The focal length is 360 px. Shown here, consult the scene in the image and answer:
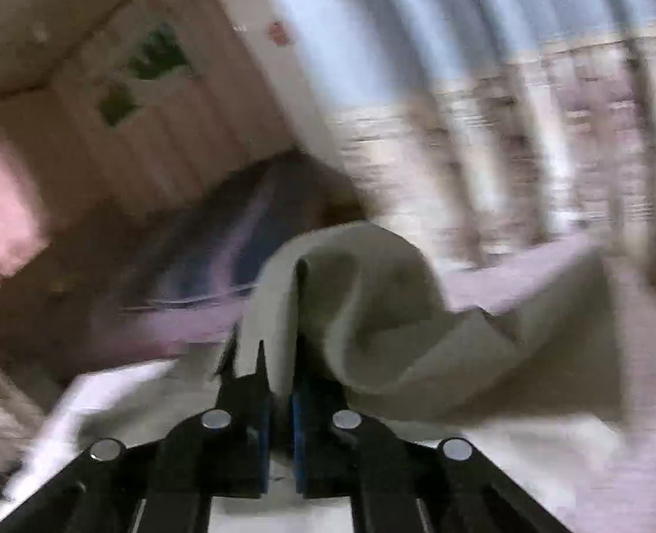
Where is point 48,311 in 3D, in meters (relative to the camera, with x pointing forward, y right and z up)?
(2.223, -2.218, -0.390)

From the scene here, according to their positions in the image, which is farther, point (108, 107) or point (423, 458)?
point (108, 107)

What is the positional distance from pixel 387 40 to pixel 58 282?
313.1 cm

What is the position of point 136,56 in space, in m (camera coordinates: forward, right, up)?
(2.561, -1.720, 1.966)

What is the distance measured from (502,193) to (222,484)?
44.4 cm

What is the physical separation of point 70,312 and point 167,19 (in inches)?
102.21

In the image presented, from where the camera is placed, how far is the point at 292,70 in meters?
2.214

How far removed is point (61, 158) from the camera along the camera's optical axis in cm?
273.9

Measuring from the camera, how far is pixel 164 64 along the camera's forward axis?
262.7cm

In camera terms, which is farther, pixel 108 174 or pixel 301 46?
pixel 108 174

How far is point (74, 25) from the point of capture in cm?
196.9

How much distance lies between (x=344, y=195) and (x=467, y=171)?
2.325m

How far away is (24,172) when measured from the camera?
2288 mm

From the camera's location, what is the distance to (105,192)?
3.245 metres

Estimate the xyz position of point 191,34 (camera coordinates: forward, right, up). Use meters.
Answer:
(2.486, -1.125, 2.034)

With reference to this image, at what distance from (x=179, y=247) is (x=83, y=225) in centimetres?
178.2

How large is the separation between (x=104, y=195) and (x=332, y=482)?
13.177 feet

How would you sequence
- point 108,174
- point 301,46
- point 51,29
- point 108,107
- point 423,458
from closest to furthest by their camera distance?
point 423,458, point 301,46, point 51,29, point 108,107, point 108,174

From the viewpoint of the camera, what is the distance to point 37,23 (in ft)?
4.964

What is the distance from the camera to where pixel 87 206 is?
2981 mm

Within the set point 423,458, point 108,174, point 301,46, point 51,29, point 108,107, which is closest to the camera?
point 423,458

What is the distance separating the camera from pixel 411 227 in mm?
493

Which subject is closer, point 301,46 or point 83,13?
point 301,46
